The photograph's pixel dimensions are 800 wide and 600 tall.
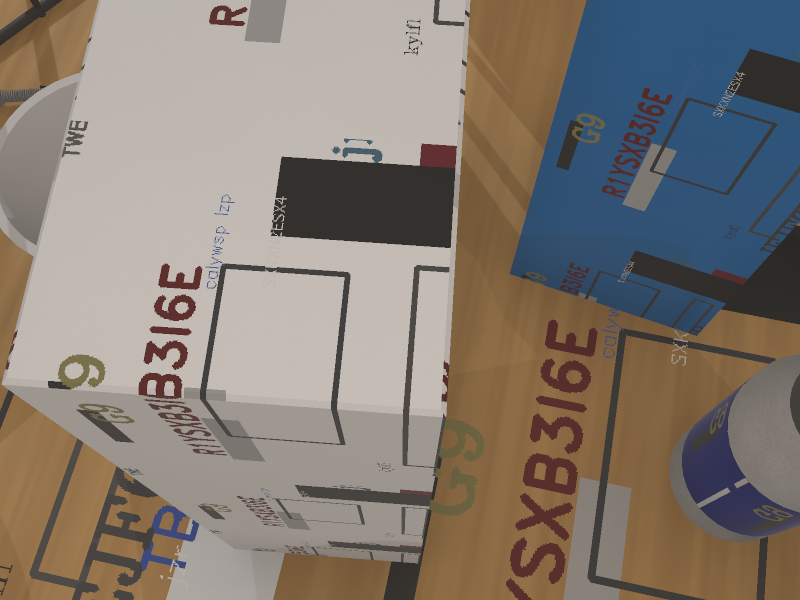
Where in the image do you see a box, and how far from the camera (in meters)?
(258, 264), 0.130 meters

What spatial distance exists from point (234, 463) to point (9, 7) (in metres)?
0.303

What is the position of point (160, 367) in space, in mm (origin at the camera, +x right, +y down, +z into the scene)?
(-33, 9, 124)

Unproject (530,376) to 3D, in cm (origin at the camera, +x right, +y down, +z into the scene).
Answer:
(4.7, 2.8, 32.3)

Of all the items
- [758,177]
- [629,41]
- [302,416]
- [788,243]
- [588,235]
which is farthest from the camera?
[788,243]

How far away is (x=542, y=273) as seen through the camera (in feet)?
1.073

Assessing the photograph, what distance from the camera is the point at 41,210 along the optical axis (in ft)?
0.940

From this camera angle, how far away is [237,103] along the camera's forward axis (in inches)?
5.53

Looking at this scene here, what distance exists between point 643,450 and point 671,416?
0.054 feet

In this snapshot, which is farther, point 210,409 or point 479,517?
point 479,517

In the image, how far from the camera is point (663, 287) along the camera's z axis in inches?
11.96

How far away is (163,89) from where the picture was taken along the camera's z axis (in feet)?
0.464

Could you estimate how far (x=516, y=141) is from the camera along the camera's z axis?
360 mm

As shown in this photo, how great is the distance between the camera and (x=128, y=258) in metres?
0.130

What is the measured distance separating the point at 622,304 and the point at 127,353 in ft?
0.768

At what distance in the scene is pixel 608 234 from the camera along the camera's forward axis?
285mm
